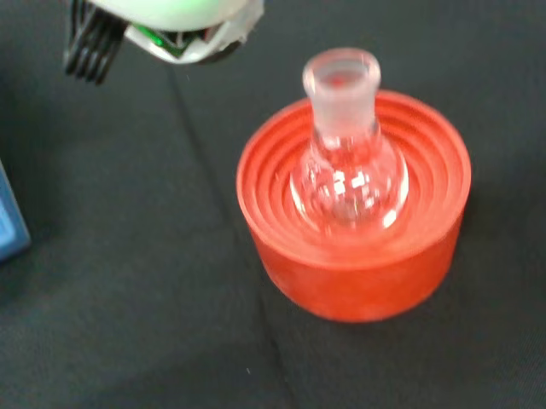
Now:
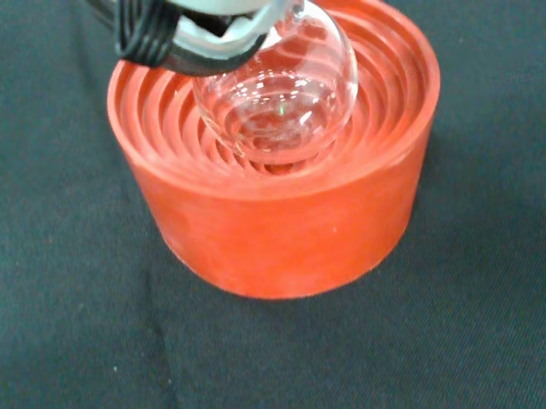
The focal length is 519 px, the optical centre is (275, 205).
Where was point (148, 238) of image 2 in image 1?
[258, 275]
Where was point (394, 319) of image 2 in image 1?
[442, 336]
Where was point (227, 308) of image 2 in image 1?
[321, 328]
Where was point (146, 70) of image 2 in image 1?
[257, 163]
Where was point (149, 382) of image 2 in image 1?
[273, 381]
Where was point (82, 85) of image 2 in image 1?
[191, 151]
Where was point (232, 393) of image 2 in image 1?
[330, 388]
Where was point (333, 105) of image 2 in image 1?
[394, 190]
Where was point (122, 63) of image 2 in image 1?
[242, 161]
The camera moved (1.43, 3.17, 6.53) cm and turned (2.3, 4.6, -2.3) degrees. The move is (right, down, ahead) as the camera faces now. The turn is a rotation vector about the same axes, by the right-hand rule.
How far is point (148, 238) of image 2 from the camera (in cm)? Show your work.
Match in image 1: (258, 275)
Lens distortion: small
With the camera's turn undone = (258, 275) rotated by (-2.3, -4.6, 2.3) degrees = (213, 295)
Disparity in x = 213 - 148 = 65 px
Pixels from centre = 213 - 275 = -62 px
Depth = (focal length * move right - pixels from centre * move ahead) / disparity = (519 * 1.43 - (-62) * 6.53) / 65 = (742.17 - (-404.86)) / 65 = 1147.03 / 65 = 17.6 cm
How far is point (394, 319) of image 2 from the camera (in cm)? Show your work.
Match in image 1: (442, 336)
Lens distortion: small
With the camera's turn undone = (442, 336) rotated by (-2.3, -4.6, 2.3) degrees = (393, 361)
Disparity in y = 361 - 319 = 42 px
Pixels from centre = 361 - 205 = 156 px
Depth = (focal length * move down - pixels from centre * move ahead) / disparity = (519 * 3.17 - 156 * 6.53) / 42 = (1645.23 - 1018.68) / 42 = 626.55 / 42 = 14.9 cm
